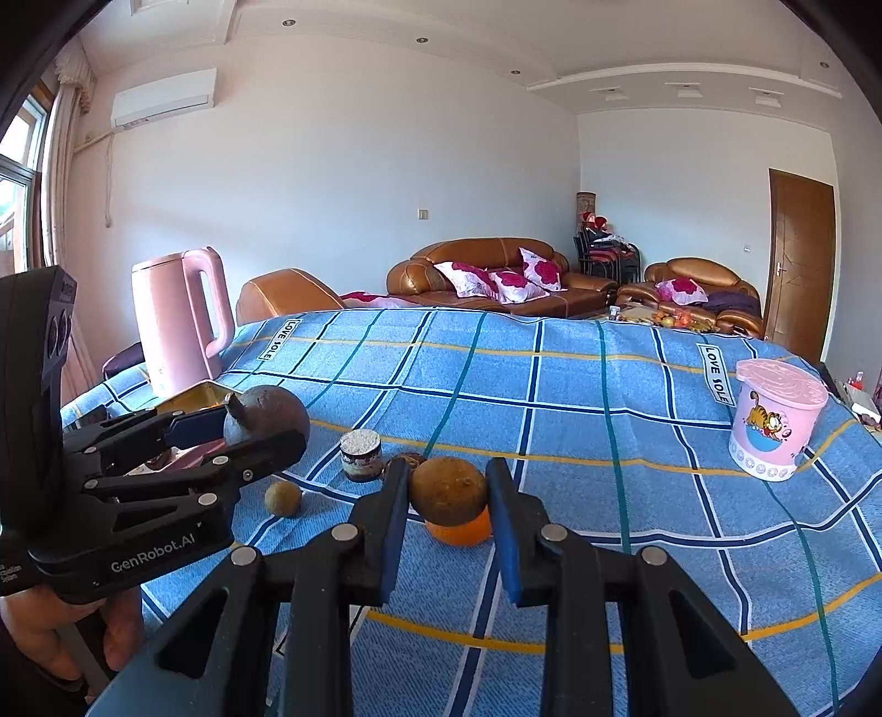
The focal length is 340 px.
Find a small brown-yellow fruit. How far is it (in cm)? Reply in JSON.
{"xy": [448, 491], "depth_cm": 10.7}
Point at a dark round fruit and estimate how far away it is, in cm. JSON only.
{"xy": [264, 412], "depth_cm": 14.6}
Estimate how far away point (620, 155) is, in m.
3.151
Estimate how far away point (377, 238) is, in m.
2.495
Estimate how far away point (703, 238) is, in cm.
273.7
